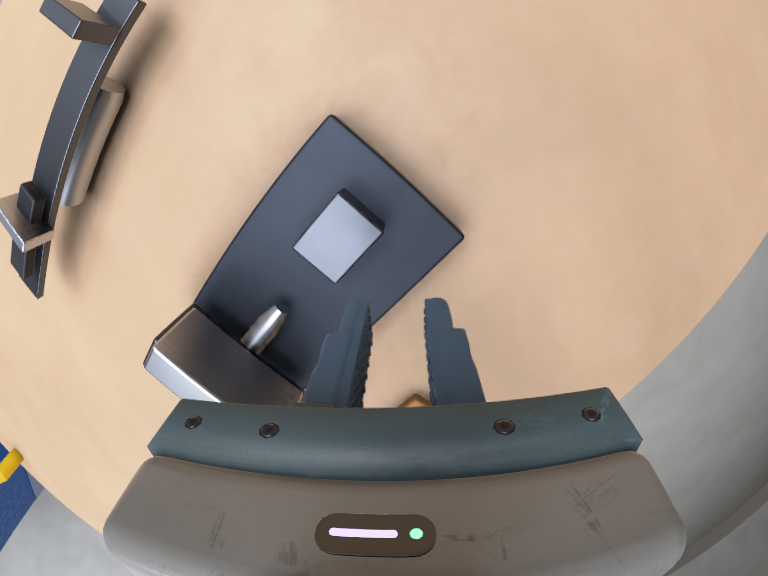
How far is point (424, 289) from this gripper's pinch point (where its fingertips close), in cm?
12.4

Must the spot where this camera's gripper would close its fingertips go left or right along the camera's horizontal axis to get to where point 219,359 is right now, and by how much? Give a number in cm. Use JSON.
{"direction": "left", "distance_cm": 12.4}

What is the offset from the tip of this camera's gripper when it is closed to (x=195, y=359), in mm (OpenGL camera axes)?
(-135, -34, -46)

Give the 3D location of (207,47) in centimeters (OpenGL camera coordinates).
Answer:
(-14.3, 19.5, -20.9)

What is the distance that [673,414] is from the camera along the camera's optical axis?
134.7 centimetres

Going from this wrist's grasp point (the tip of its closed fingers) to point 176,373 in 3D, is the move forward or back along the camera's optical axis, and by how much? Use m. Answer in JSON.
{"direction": "forward", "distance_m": 0.032}

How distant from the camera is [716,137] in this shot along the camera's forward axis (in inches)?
8.04

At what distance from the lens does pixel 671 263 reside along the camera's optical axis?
25.9 cm

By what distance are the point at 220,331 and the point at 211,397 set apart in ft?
0.198

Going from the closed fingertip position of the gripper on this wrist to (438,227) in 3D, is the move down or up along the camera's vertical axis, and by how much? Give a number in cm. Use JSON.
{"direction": "up", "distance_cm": 5.7}

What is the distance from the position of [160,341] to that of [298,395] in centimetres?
11.4

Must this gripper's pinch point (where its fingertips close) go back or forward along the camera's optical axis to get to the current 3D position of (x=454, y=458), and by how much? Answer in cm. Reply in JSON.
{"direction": "back", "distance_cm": 10.4}

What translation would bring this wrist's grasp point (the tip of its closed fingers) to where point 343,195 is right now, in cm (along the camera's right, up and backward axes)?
(-3.2, 7.2, -4.9)

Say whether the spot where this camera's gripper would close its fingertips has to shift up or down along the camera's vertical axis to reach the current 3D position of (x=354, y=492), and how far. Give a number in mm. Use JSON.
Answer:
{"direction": "down", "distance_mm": 21}

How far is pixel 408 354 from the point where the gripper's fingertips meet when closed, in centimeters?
15.5

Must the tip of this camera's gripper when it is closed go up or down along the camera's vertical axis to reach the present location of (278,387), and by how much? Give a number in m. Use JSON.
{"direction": "down", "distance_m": 0.062}

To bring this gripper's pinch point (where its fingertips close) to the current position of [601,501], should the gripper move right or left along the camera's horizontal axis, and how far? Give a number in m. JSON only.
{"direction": "right", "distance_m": 0.031}

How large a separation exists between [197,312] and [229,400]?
76mm

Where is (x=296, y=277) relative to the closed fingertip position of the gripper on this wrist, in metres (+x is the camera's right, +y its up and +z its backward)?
(-0.074, 0.022, -0.098)

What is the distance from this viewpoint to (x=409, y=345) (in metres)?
0.306
